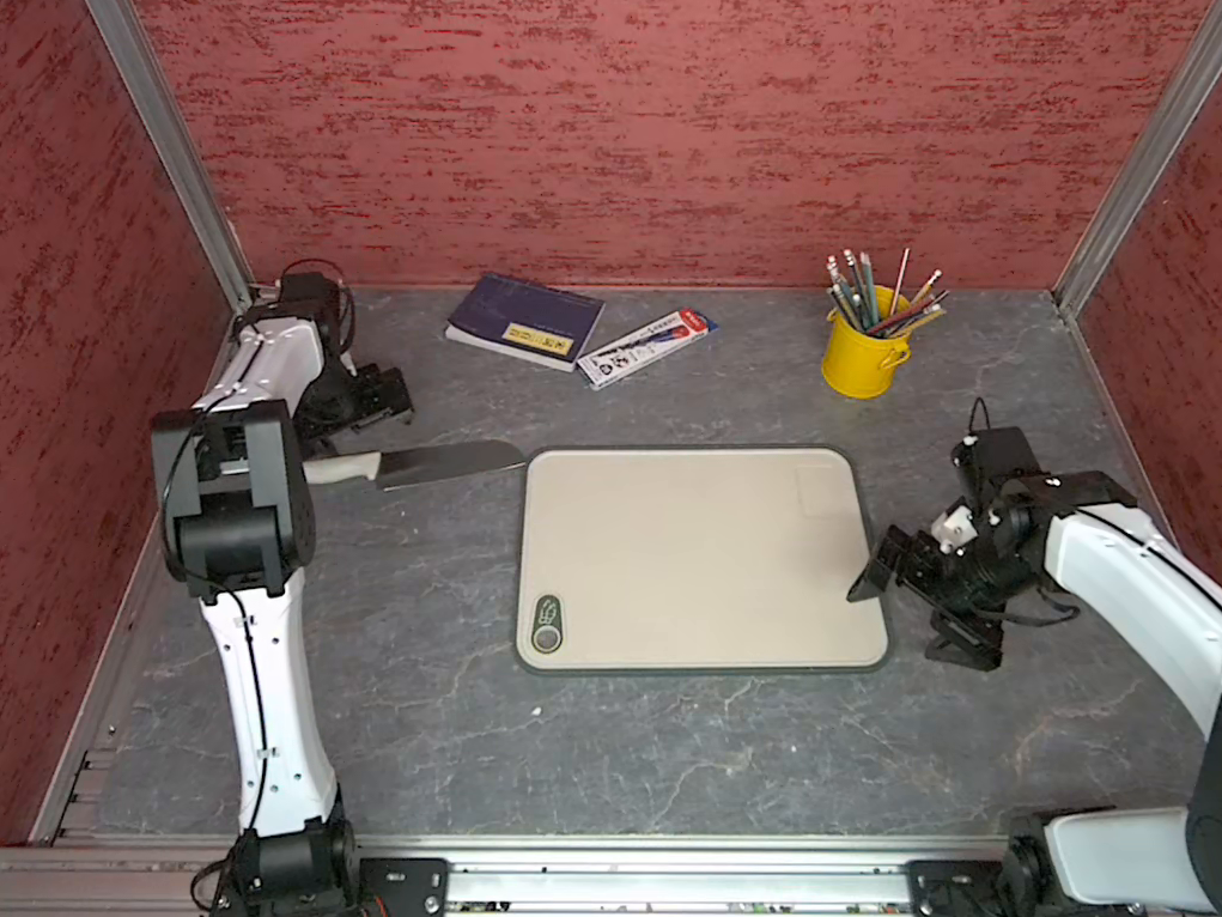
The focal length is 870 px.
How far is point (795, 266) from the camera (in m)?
1.238
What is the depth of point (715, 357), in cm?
116.5
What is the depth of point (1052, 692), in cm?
88.0
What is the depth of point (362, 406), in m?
0.965
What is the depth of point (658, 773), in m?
0.828
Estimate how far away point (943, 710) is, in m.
0.876
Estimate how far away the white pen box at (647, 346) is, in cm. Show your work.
Real size ≈ 18.9 cm
Opposite edges: (587, 376), (707, 316)
Size in pixels = sqrt((707 - 587)^2 + (376 - 316)^2) = 134 px
Depth = focal length * real size / size in pixels = 870 * 18.9 / 134 = 122.7 cm
